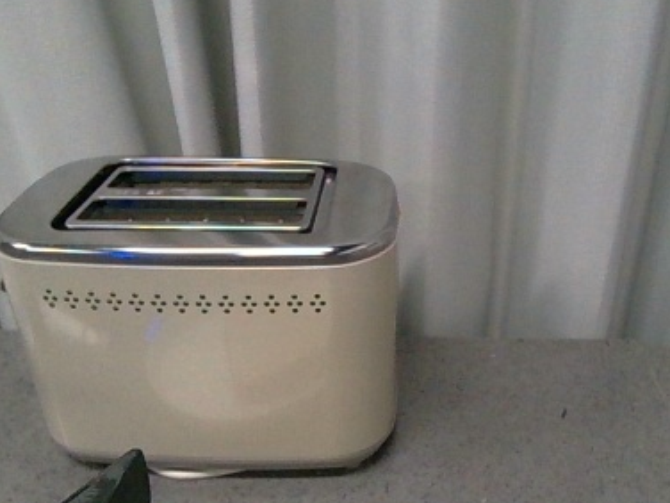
### Hey, can you tell me if the toaster is narrower than 36 cm? Yes or no?
yes

### left or right: which way must the toaster shift to be centred horizontally in the frame?
right

